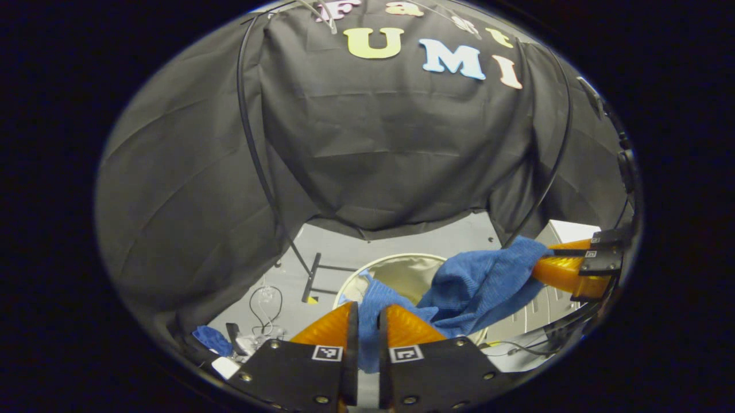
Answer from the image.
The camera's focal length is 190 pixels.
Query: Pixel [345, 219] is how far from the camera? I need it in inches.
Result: Approx. 46.6 inches
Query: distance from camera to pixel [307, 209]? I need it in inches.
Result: Approx. 47.1 inches
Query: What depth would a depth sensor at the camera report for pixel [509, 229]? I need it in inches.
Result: Approx. 41.4 inches
